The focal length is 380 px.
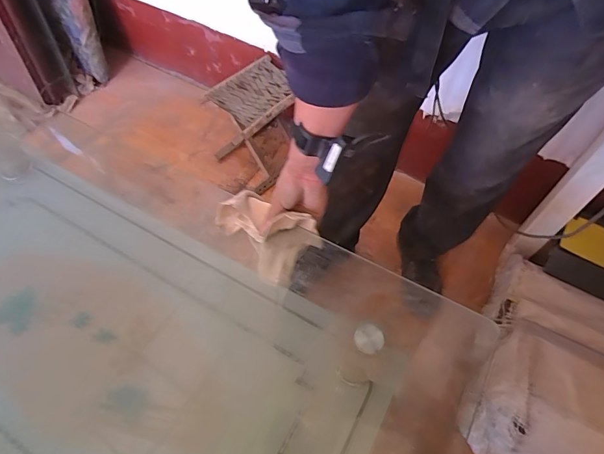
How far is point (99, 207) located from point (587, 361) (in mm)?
1222

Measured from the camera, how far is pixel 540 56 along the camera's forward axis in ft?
1.589

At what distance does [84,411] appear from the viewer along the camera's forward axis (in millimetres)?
852

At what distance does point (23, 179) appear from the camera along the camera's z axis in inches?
34.69

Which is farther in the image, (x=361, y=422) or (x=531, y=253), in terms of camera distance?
(x=531, y=253)

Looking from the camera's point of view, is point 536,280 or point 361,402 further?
point 536,280

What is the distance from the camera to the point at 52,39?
1.320 metres

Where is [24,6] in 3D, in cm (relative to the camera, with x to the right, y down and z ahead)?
(-90.0, -71.3, 122.6)

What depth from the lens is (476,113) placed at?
59.9cm

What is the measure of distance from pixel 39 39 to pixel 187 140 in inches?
23.21

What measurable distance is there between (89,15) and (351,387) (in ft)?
4.868

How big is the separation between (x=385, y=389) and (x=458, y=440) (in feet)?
0.934

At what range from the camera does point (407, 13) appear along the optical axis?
0.380 metres

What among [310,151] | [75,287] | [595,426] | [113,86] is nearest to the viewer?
[310,151]

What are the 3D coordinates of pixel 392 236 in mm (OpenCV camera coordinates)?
(270, 28, 1130)

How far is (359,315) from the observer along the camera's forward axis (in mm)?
521

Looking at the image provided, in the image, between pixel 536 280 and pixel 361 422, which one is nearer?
pixel 361 422

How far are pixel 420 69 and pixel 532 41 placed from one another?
14.1 centimetres

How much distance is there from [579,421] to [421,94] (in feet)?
2.094

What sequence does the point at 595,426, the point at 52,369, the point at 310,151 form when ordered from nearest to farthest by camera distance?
the point at 310,151 < the point at 595,426 < the point at 52,369

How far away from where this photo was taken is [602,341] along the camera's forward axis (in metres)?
0.781

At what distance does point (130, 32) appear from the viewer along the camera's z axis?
1.397 meters

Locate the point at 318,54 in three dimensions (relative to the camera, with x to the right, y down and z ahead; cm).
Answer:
(1.7, -18.1, 40.0)
